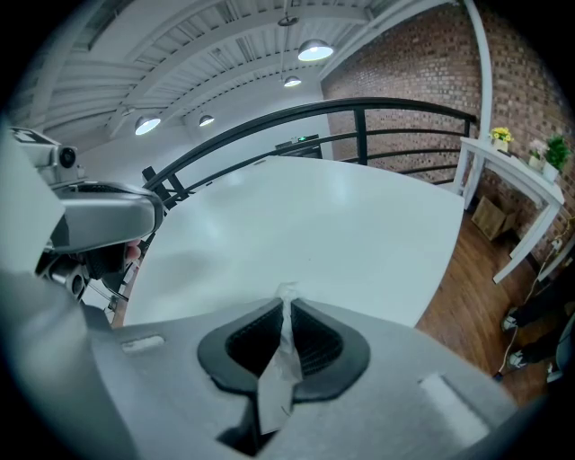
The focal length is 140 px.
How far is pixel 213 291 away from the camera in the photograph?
0.15 m

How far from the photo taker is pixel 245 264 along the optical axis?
165 mm

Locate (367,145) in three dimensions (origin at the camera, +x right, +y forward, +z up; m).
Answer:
(2.032, 2.860, 2.240)

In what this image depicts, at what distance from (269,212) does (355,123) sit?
95.6 centimetres

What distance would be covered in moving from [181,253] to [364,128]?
1112mm

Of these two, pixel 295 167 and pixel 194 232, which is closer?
pixel 194 232

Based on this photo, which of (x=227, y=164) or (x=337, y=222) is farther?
(x=227, y=164)

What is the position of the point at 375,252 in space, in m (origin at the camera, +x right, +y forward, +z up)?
(0.089, 0.126, -0.020)

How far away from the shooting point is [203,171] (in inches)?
183.67

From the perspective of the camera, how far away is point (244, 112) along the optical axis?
3.83m

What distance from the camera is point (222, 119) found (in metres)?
3.87

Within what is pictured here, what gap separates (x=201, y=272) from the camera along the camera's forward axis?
0.17m

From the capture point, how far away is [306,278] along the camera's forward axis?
0.423 feet

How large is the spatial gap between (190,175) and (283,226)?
605.4cm

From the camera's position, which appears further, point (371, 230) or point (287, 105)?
point (287, 105)

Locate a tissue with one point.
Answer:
(287, 294)

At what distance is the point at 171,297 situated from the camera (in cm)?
15.3

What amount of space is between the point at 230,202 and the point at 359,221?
309 mm
